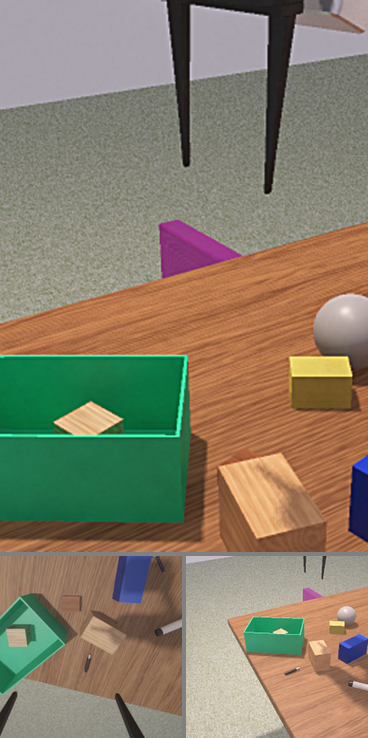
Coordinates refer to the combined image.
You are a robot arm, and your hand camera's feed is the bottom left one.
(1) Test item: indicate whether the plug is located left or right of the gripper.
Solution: Right.
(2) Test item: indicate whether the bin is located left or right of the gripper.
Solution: Left.
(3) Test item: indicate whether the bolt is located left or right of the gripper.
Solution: Right.
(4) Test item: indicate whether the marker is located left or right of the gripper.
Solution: Right.
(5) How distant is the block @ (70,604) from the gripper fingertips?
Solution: 223 millimetres.
